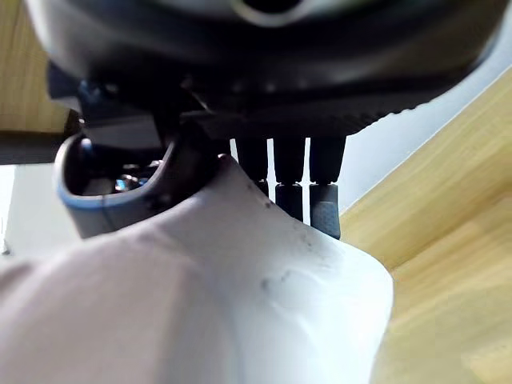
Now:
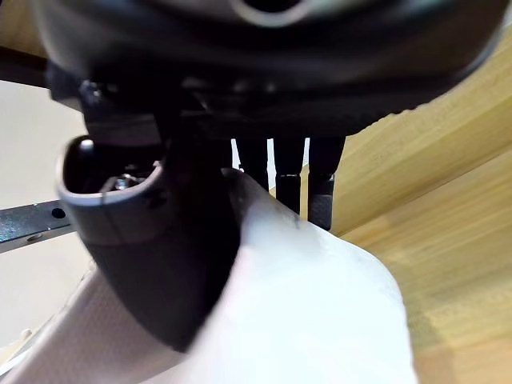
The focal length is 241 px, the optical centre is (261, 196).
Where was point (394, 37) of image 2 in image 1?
on the gripper
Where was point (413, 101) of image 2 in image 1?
on the gripper
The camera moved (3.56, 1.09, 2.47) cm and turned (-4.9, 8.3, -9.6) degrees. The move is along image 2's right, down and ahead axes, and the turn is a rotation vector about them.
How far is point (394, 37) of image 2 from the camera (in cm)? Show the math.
Same point in image 1: it moves with the camera, so can't triangulate
Depth by eye ≈ 4.6 cm
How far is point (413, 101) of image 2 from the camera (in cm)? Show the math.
Same point in image 1: it moves with the camera, so can't triangulate
Depth by eye ≈ 6.0 cm
